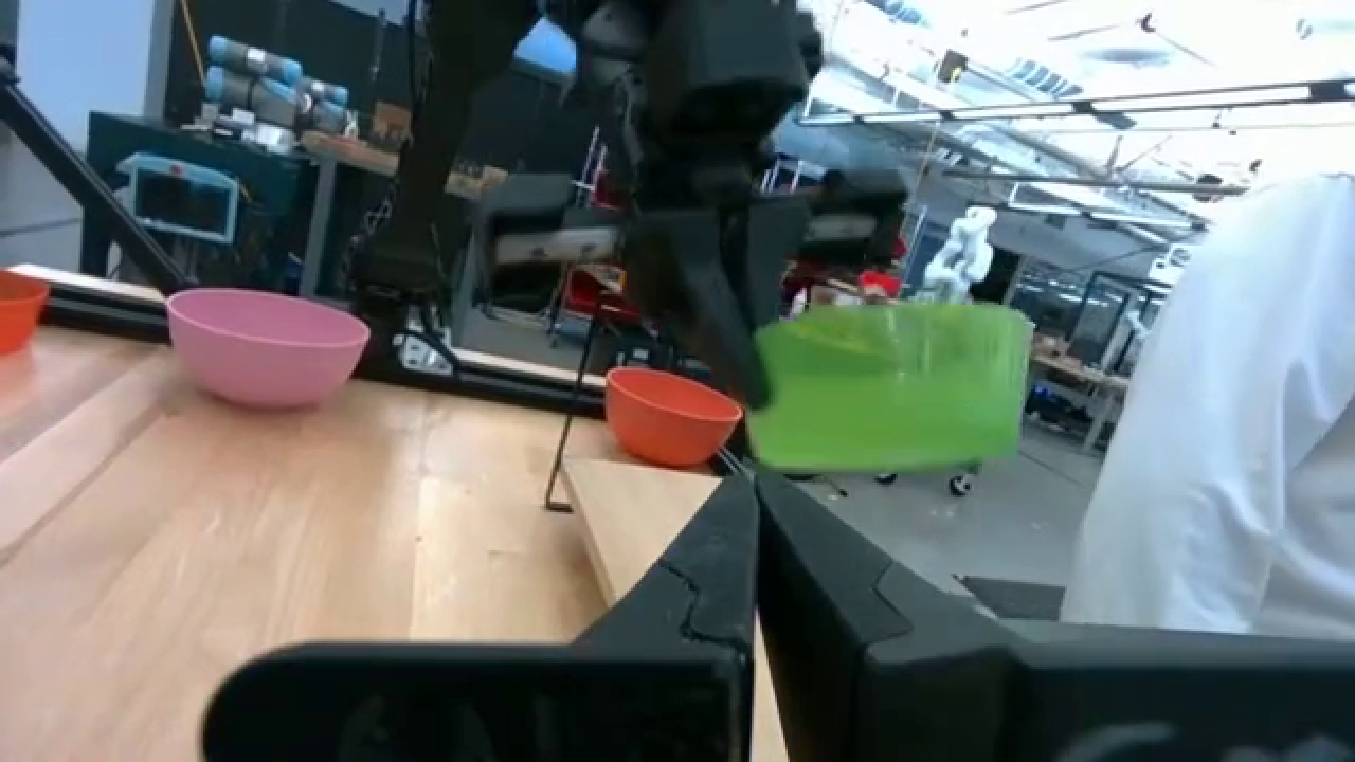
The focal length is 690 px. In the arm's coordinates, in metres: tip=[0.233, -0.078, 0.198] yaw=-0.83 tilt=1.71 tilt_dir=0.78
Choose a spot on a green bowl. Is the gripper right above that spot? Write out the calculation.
Green bowl: pixel (890, 382)
Where the gripper would land: below the image
Offset right in the image ≈ 0.047 m
Offset up in the image ≈ 0.088 m
Image right, in the arm's axes = (cos(yaw), sin(yaw)) = (cos(-0.83), sin(-0.83)) = (0.675, -0.738)
Image up, in the arm's axes = (-sin(yaw), cos(yaw)) = (0.738, 0.675)
Move = offset right * image right + offset up * image up = 0.047 * (0.675, -0.738) + 0.088 * (0.738, 0.675) = (0.097, 0.025) m
Target = tip + move = (0.233, -0.078) + (0.097, 0.025) = (0.330, -0.053) m
Distance to move = sqrt(0.097^2 + 0.025^2) = 0.100 m
Lined up (within 0.02 m)? 0.100 >= 0.02, so no
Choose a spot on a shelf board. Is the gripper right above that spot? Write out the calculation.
Shelf board: pixel (634, 519)
Where the gripper would land: below the image
Offset right in the image ≈ 0.000 m
Offset up in the image ≈ 0.336 m
Image right, in the arm's axes = (cos(yaw), sin(yaw)) = (cos(-0.83), sin(-0.83)) = (0.675, -0.738)
Image up, in the arm's axes = (-sin(yaw), cos(yaw)) = (0.738, 0.675)
Move = offset right * image right + offset up * image up = 0.000 * (0.675, -0.738) + 0.336 * (0.738, 0.675) = (0.248, 0.227) m
Target = tip + move = (0.233, -0.078) + (0.248, 0.227) = (0.481, 0.149) m
Distance to move = sqrt(0.248^2 + 0.227^2) = 0.336 m
Lined up (within 0.02 m)? 0.336 >= 0.02, so no
